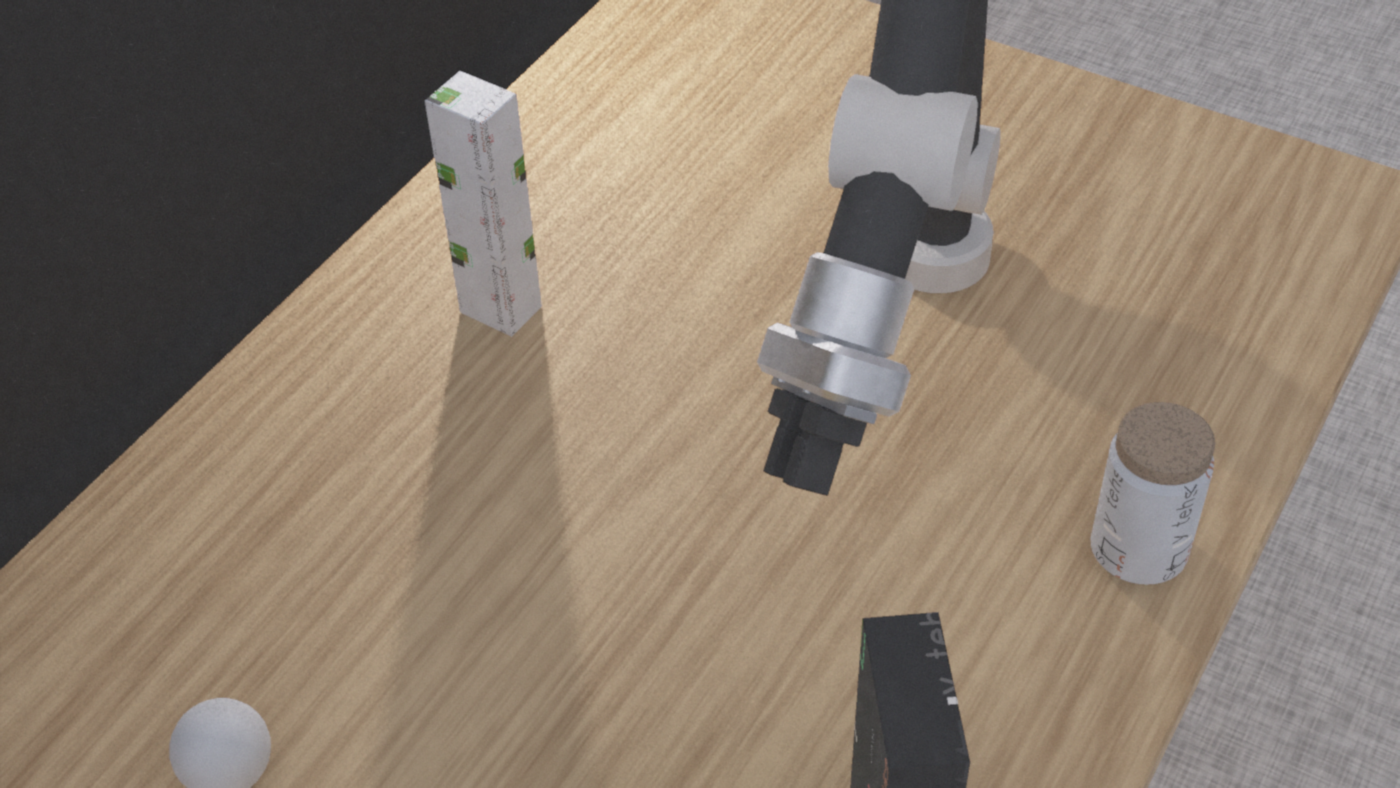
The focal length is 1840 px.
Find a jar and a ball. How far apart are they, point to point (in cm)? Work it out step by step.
Jar: pixel (1153, 492), depth ≈ 109.1 cm
Ball: pixel (220, 745), depth ≈ 103.3 cm
Offset in the image plane ≈ 55.6 cm
Depth offset = 109.1 - 103.3 = 5.8 cm
Straight-line distance = √(offset in the image plane² + depth offset²) = √(55.6² + 5.8²) = 55.9 cm
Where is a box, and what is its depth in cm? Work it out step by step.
Position in the image: (485, 201)
Opposite edges: (443, 211), (528, 197)
Apparent size = √((528 - 443)² + (211 - 197)²) = 86 px
Physical size ≈ 6.0 cm
Distance = focal length · physical size / apparent size = 1840 · 6.0 / 86 = 128.4 cm
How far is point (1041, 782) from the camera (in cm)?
106.5
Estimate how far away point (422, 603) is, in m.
1.162
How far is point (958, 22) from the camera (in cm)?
97.9
